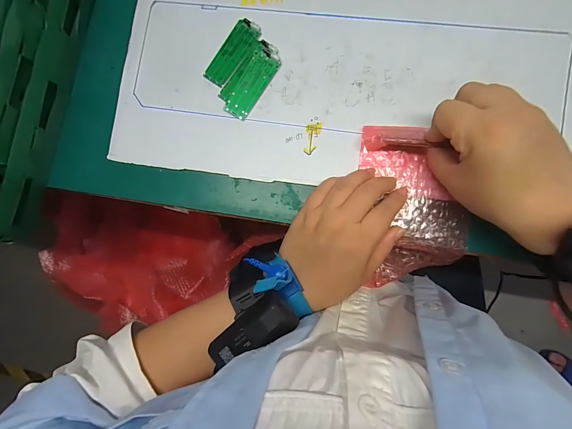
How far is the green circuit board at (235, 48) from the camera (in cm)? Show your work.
Edge pixels: (253, 22), (213, 83)
Real span ~ 7.6 cm
Span in pixels = sqrt((253 - 213)**2 + (83 - 22)**2) = 73 px
Focal length ~ 300 px
Depth = focal length * real span / span in pixels = 300 * 7.6 / 73 = 31.2 cm
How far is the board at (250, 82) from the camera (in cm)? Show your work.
Edge pixels: (271, 47), (226, 111)
Real span ~ 8.1 cm
Span in pixels = sqrt((271 - 226)**2 + (111 - 47)**2) = 78 px
Depth = focal length * real span / span in pixels = 300 * 8.1 / 78 = 31.2 cm
